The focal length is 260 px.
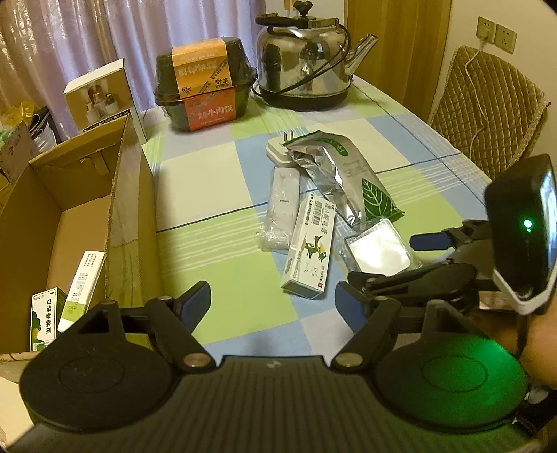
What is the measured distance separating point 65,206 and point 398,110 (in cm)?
74.4

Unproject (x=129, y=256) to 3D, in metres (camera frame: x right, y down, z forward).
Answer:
(-0.127, 0.029, 0.203)

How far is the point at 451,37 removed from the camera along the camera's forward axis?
62.5 cm

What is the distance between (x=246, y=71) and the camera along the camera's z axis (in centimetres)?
43.9

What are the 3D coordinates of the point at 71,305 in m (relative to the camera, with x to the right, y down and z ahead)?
(-0.143, 0.058, 0.137)

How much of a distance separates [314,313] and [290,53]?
1.574 feet

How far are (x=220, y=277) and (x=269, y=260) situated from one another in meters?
0.060

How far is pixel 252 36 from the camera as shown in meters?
1.189

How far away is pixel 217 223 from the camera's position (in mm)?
342

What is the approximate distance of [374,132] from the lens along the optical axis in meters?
0.471

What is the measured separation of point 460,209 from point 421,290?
0.940 ft

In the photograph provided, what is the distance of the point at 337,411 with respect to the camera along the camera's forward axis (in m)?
0.043

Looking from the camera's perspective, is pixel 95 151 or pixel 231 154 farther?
pixel 231 154

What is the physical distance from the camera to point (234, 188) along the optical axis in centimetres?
38.4

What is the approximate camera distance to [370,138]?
45.7cm

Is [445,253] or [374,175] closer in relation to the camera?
[445,253]

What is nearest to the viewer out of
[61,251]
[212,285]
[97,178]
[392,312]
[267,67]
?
[392,312]

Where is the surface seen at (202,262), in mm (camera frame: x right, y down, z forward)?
(-86, 48, 303)

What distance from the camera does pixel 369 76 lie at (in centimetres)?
73.0

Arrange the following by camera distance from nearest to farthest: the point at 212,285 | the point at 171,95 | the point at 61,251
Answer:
the point at 212,285 → the point at 61,251 → the point at 171,95

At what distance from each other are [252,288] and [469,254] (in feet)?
0.710

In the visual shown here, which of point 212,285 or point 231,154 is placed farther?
point 231,154

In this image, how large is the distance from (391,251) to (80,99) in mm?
558
